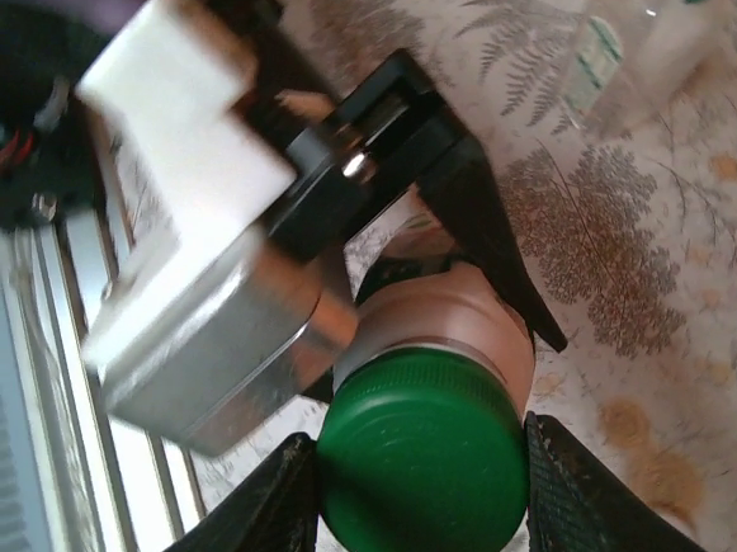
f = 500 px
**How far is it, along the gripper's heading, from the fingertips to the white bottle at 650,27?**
Roughly 20.3 centimeters.

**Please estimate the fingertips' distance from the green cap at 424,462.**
Roughly 0.5 centimeters.

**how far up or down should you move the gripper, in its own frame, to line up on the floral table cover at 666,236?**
Down: 4.6 centimeters.

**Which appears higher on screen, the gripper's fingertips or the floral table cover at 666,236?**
The floral table cover at 666,236.

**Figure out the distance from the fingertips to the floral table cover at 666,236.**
Roughly 28.8 centimeters.

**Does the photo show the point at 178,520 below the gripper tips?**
Yes.

